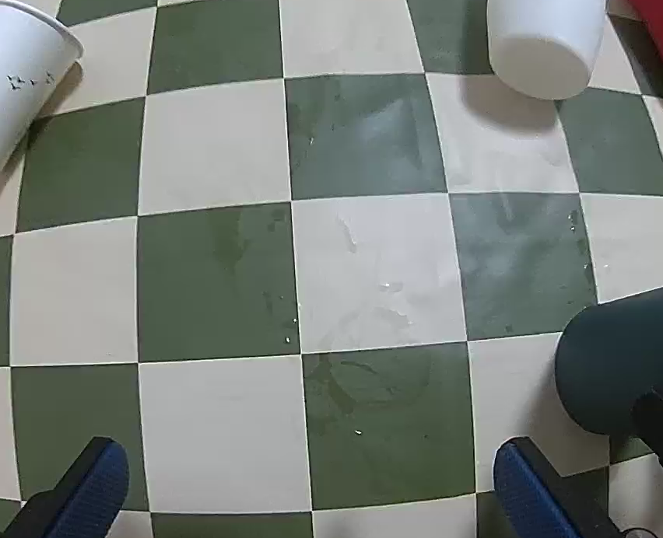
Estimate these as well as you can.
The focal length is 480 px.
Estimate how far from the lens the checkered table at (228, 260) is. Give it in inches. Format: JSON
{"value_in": 9.0}

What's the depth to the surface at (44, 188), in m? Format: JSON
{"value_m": 0.236}

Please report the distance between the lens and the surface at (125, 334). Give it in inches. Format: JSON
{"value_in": 8.6}

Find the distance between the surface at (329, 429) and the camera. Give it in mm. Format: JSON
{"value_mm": 212}

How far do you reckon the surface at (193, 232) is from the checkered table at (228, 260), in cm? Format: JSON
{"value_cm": 2.4}

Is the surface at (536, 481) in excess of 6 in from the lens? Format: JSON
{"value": false}

